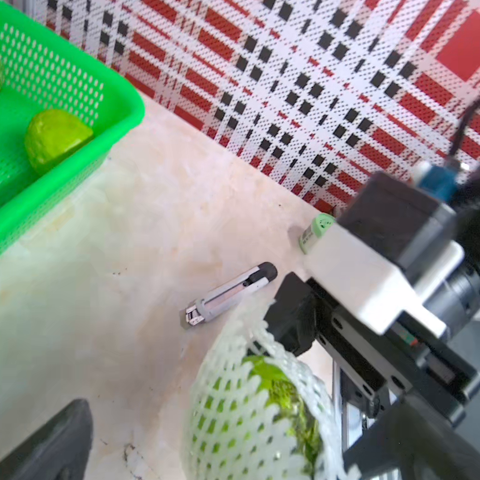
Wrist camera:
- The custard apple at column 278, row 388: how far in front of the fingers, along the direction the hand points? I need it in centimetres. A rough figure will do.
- 3 cm.
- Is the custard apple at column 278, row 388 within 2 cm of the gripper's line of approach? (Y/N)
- N.
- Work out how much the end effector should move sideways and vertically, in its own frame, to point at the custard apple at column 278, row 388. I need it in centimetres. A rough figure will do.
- Right by 2 cm, down by 3 cm.
